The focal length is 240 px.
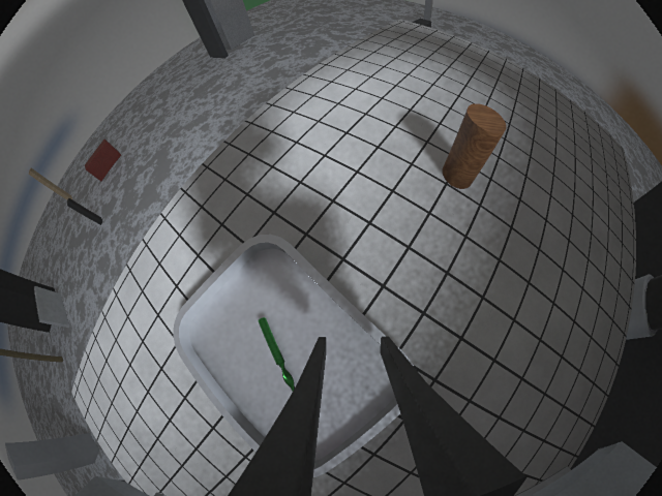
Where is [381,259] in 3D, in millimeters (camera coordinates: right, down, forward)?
(42, 10, 201)

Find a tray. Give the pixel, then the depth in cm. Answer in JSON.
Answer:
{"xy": [295, 323], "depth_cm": 18.9}

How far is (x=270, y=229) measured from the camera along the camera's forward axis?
0.728ft

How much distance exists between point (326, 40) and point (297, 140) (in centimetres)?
261.9

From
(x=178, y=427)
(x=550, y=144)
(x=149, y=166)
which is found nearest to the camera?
(x=178, y=427)

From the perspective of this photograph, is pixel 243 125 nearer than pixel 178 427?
No

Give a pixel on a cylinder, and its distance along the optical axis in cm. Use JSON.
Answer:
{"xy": [473, 145], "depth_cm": 15.9}

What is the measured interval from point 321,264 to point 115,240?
202.6 cm

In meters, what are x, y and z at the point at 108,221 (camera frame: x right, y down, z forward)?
(-1.885, -0.223, 1.452)

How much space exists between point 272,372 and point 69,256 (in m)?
2.840

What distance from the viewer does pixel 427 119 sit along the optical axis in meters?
0.249

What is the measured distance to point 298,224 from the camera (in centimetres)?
22.0

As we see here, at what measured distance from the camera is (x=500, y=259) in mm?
188

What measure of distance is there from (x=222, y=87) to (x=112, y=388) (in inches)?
96.22

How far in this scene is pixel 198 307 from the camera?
0.640 ft

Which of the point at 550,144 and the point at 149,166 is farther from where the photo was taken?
the point at 149,166

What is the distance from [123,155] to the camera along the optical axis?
1722mm

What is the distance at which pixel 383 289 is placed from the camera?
0.634ft

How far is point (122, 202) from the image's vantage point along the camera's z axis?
1489 mm
